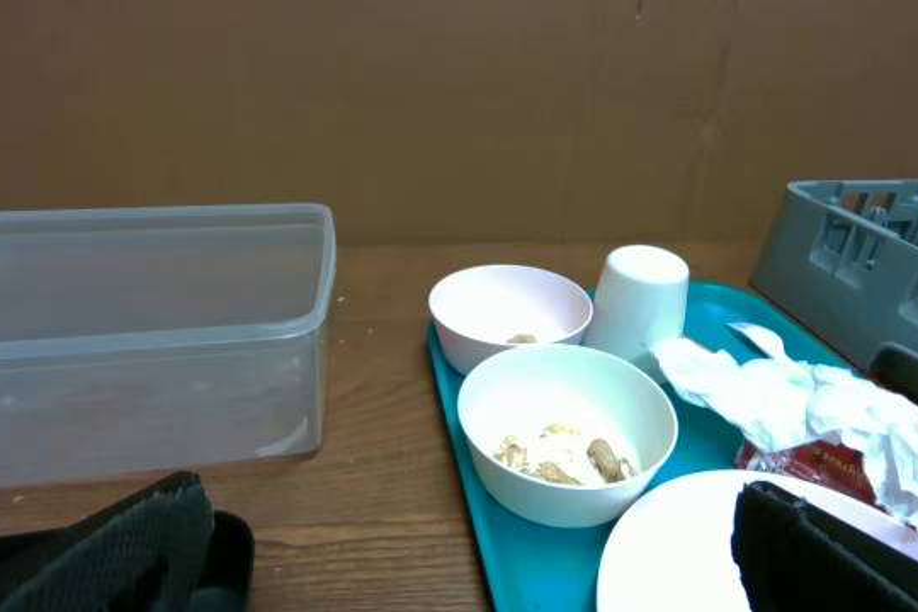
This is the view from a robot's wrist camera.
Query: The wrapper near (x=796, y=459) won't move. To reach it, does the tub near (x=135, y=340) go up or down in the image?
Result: down
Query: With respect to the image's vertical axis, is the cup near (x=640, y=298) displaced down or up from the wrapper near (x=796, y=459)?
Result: up
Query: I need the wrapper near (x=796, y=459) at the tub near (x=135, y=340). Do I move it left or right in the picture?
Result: left
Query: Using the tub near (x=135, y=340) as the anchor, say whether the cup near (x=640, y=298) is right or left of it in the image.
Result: right
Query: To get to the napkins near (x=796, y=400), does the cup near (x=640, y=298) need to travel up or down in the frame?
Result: down
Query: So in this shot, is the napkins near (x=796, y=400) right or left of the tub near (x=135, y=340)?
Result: right
